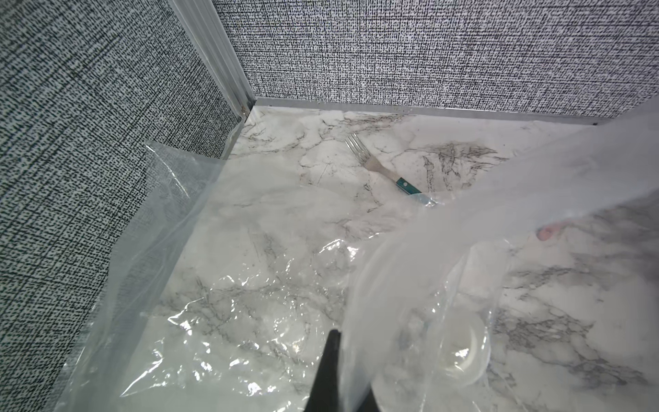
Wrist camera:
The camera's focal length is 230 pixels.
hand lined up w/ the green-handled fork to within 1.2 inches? No
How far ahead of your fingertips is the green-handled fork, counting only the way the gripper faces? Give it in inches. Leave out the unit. 11.4
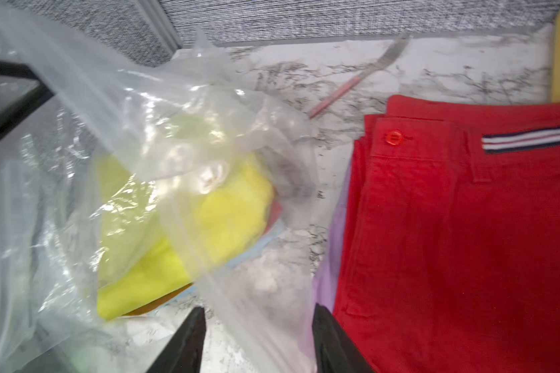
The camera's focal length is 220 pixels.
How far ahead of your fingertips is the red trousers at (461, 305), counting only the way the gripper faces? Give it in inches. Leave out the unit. 2.6
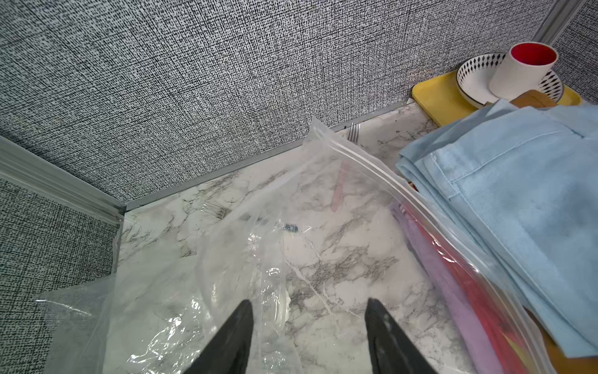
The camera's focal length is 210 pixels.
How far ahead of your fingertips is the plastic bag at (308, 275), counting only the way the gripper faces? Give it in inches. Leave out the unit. 8.1
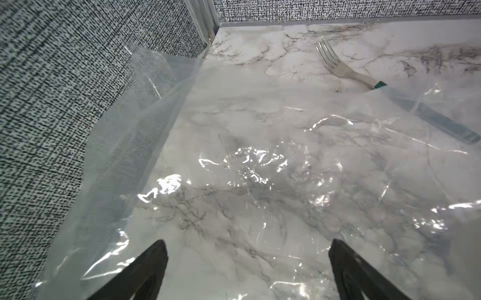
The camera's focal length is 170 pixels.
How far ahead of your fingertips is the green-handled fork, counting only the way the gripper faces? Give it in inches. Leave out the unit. 8.6
